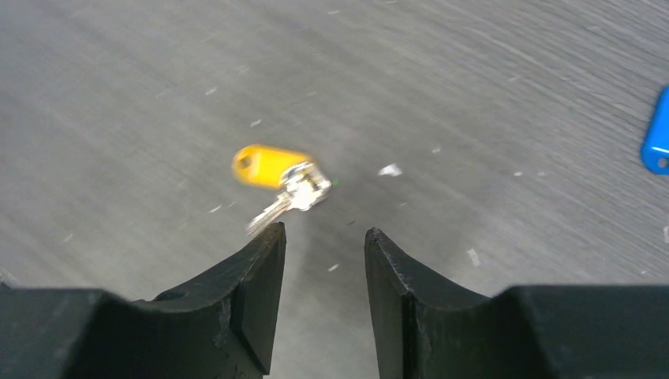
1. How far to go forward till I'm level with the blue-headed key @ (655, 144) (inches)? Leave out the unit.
1.8
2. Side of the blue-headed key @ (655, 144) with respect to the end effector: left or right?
right
